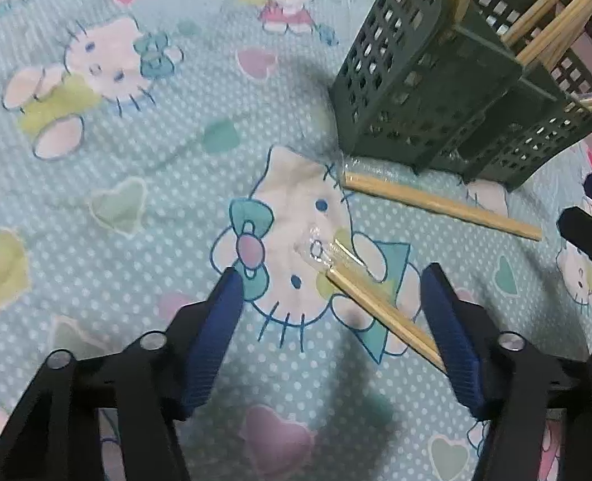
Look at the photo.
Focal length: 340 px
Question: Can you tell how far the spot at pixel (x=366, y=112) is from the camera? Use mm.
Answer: 176 millimeters

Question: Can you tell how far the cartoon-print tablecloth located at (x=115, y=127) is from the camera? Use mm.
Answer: 160 millimeters

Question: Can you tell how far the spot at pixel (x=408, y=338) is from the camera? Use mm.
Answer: 166 millimeters

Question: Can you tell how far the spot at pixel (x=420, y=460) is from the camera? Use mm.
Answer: 144 millimeters

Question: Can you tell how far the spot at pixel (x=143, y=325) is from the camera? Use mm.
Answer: 133 millimeters

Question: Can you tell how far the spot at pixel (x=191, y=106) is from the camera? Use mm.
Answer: 181 millimeters

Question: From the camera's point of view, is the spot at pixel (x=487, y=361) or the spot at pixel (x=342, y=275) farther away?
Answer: the spot at pixel (x=342, y=275)

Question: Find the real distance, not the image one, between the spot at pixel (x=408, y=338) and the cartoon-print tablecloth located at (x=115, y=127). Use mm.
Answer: 190 millimeters

